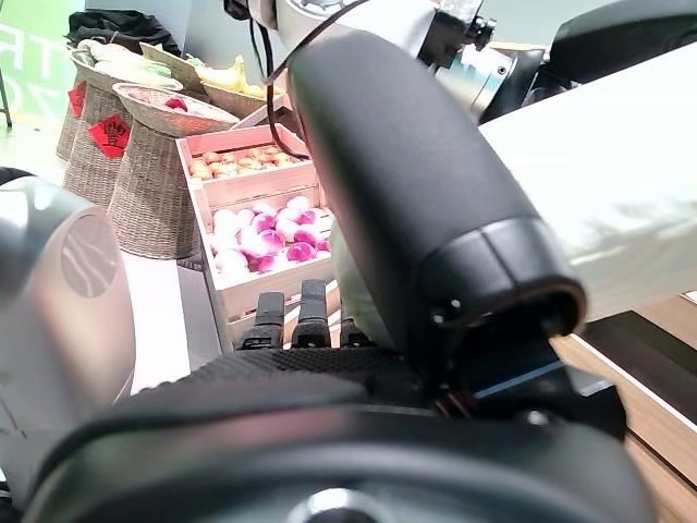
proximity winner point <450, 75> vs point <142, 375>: point <450, 75>
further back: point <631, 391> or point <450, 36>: point <631, 391>
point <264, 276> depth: 47.9 centimetres
